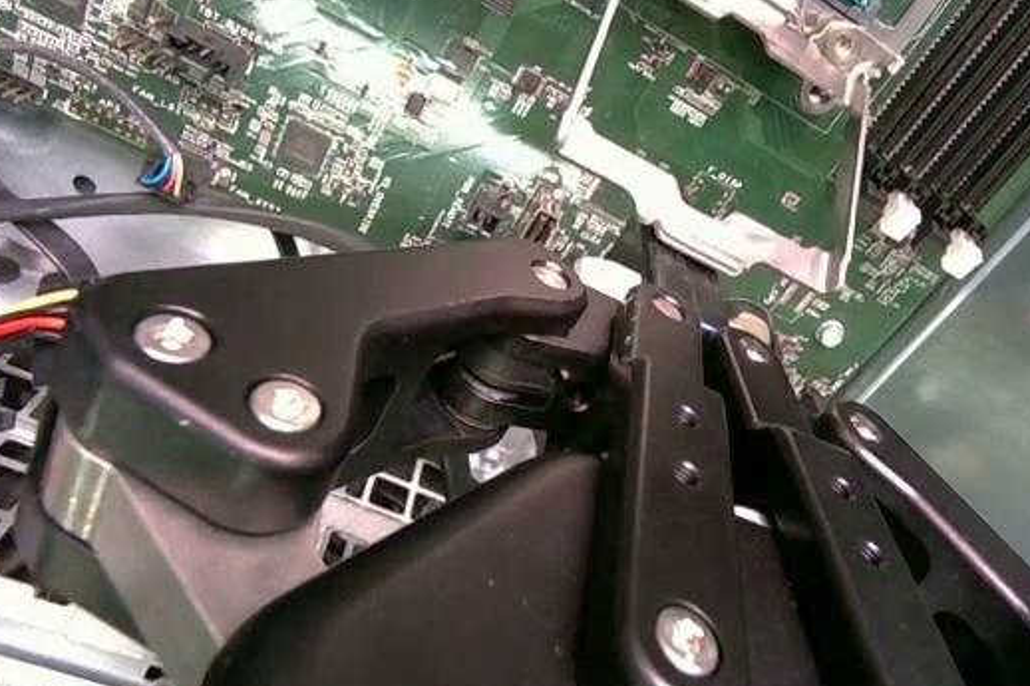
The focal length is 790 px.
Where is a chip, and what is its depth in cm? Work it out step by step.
Position in the image: (305, 148)
Edge pixels: (280, 138), (324, 157)
Size in the image = √((324 − 280)² + (157 − 138)²) = 48 px
Real size ≈ 1.1 cm
Depth = focal length × real size ÷ size in the image = 790 × 1.1 ÷ 48 = 18.1 cm
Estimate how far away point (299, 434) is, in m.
0.07
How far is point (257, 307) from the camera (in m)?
0.08
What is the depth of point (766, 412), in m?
0.12
